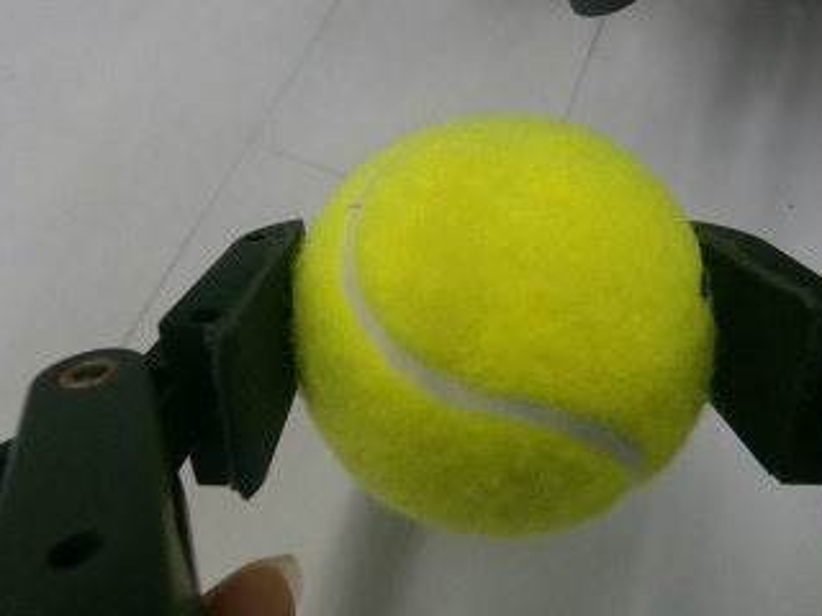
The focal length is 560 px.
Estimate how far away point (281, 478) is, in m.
0.145
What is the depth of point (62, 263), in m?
0.161
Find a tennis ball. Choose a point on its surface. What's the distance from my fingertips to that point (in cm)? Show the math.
Where the fingertips would meet: at (481, 284), depth ~ 10.8 cm
Tennis ball: at (504, 324), depth ~ 7.9 cm
Forward = object depth - fingertip depth = 7.9 - 10.8 = -2.9 cm
Right of the fingertips ~ 0.2 cm
Down from the fingertips ~ 0.7 cm
Distance = sqrt(forward**2 + right**2 + down**2) = sqrt((-2.9)**2 + 0.2**2 + 0.7**2) = 3.0 cm
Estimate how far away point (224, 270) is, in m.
0.091
